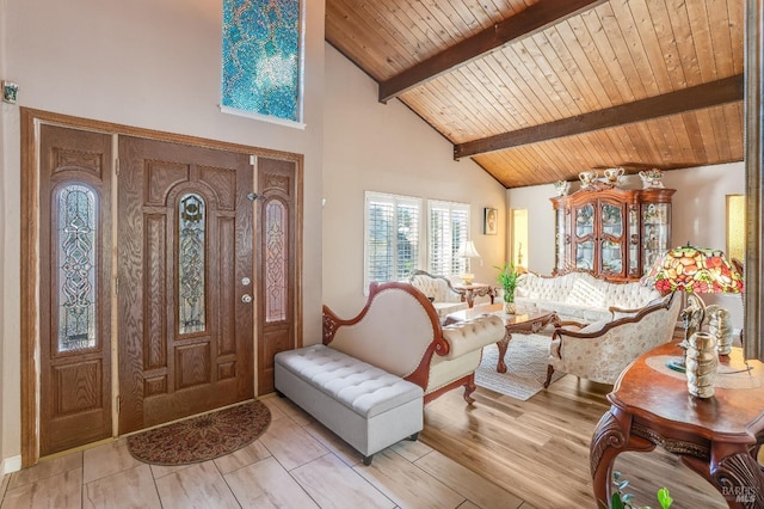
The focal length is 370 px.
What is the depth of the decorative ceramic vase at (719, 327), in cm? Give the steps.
Endpoints: (715, 305), (723, 356)
Actual size ≈ 31.7 cm
Size in the image = √((723 − 715)² + (356 − 305)²) = 52 px
Depth = focal length × actual size ÷ size in the image = 370 × 31.7 ÷ 52 = 225.6 cm
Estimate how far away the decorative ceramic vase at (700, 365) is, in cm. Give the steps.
Endpoints: (705, 332), (698, 398)
Actual size ≈ 30.8 cm
Size in the image = √((705 − 698)² + (398 − 332)²) = 66 px
Depth = focal length × actual size ÷ size in the image = 370 × 30.8 ÷ 66 = 172.7 cm
